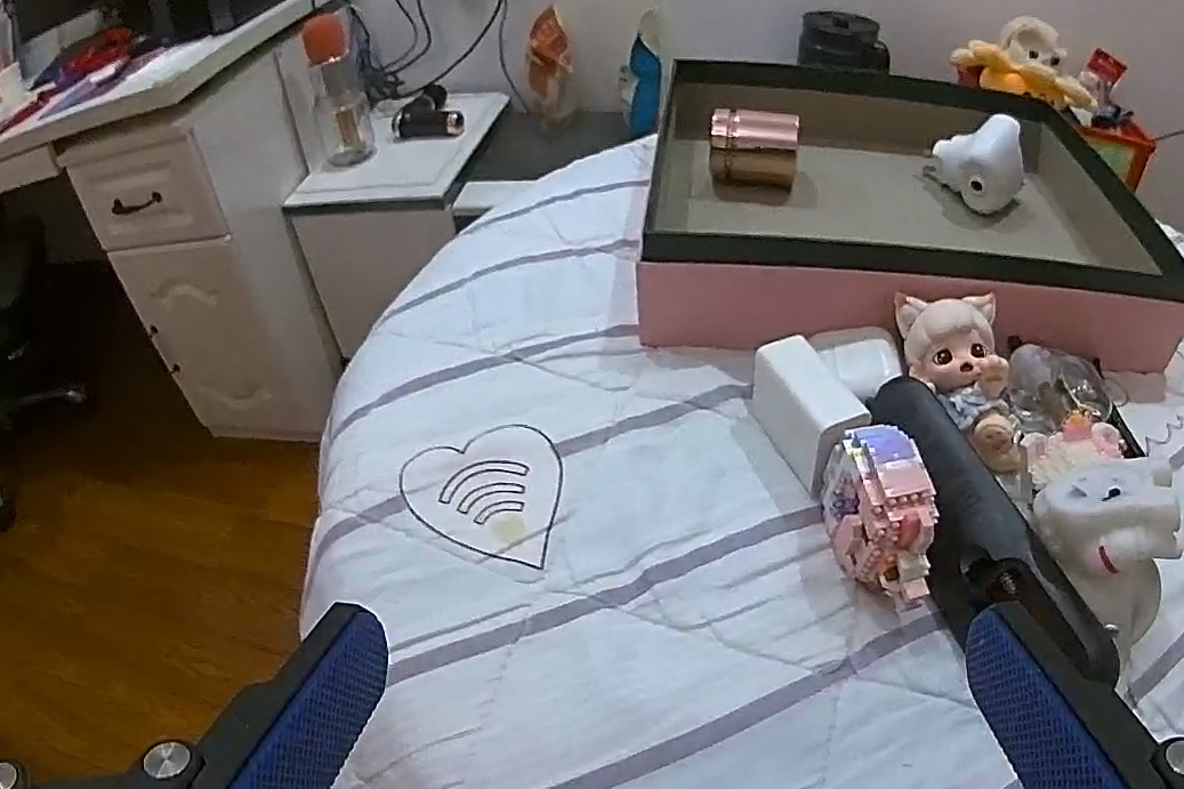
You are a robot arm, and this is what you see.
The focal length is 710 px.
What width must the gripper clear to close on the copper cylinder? Probably around 2.1 in.
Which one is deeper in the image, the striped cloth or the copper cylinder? The copper cylinder is deeper.
